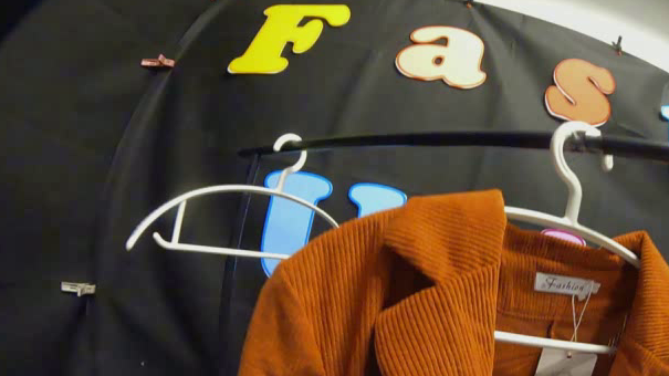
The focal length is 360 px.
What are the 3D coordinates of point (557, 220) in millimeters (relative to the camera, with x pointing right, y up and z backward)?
(145, -19, -197)

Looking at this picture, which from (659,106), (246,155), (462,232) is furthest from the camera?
(659,106)

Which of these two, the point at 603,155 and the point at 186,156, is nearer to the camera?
the point at 603,155

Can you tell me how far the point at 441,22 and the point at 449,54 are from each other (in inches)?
6.62

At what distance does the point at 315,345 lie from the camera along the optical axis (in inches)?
7.76

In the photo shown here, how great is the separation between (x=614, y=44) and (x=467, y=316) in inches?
49.42

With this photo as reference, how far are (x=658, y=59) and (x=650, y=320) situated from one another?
55.45 inches

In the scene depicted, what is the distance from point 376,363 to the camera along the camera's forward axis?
0.603 feet

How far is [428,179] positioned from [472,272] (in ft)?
2.001

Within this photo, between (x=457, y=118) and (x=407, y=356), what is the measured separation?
0.746 meters

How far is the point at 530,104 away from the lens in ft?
2.598

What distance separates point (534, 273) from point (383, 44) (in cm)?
88.2

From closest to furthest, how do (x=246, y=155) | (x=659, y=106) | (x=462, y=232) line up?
1. (x=462, y=232)
2. (x=246, y=155)
3. (x=659, y=106)

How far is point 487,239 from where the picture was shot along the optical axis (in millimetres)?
181

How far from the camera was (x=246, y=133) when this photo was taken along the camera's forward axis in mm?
884

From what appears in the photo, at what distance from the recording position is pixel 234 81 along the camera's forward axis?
3.102ft

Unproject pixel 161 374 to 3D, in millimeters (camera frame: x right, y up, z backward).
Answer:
(-538, -521, -791)

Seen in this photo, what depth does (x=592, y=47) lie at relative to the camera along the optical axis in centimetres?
84.8

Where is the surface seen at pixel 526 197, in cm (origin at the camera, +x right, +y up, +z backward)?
(42.3, -1.0, -70.6)

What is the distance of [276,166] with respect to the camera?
826 mm

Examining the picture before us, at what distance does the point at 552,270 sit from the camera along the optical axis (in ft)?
0.688

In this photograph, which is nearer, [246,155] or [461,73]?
[246,155]
